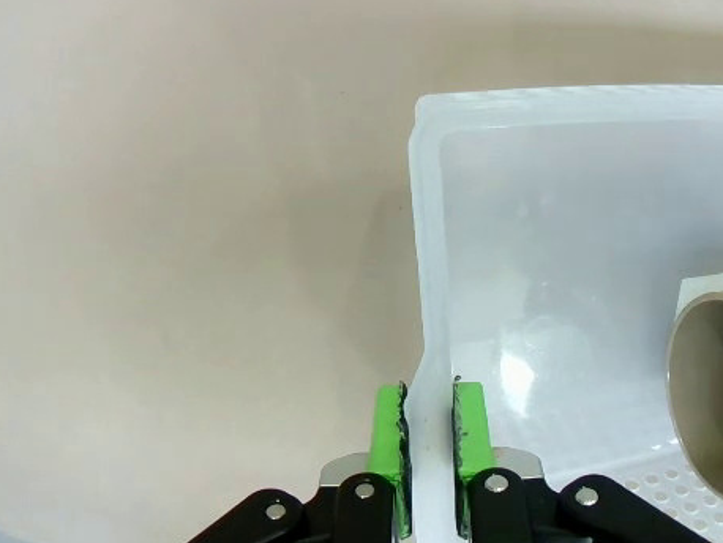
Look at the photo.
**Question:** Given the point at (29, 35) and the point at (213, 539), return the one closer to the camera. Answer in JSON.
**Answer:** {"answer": "point at (213, 539)"}

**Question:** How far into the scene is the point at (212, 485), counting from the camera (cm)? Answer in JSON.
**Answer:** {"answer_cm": 31.0}

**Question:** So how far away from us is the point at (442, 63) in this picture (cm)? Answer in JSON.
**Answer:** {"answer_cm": 21.2}

